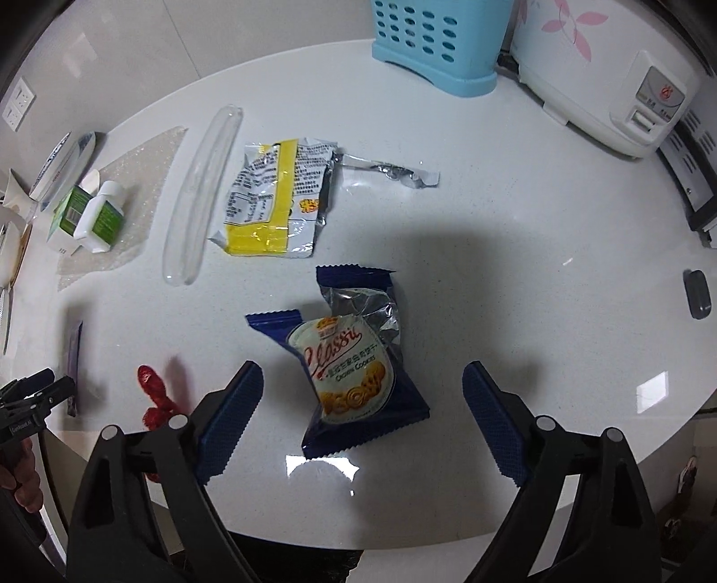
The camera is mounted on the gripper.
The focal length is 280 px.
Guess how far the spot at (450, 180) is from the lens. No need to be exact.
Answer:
Roughly 18 cm.
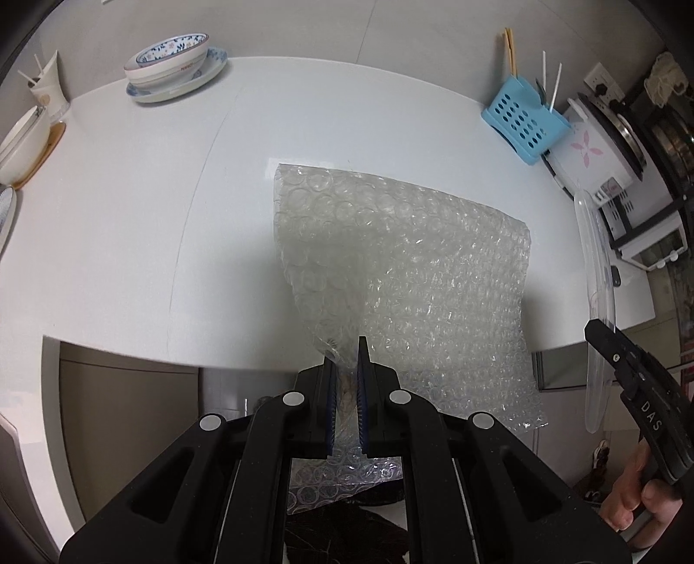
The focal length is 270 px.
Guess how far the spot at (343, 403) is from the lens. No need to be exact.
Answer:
Roughly 13 cm.
